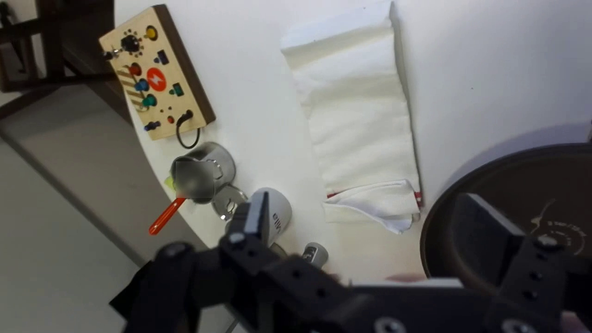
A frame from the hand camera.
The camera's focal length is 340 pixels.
How far away from the viewer does point (317, 287) sit in cm? Just the number.
8.7
How far away from the viewer does point (458, 64) sit in cm? Just the number.
39.1
How far away from the viewer does point (397, 182) sit in cm? Just the number.
47.6
How far away from the viewer does point (225, 107) sit in cm? Just the number.
56.7
How far away from the viewer does point (50, 295) sit in cm? Just the number.
120.3
How far away from the viewer does point (69, 143) sit in cm? Just the number.
145.8
At what distance from the camera does point (334, 94) appear in cm? Just the number.
46.8
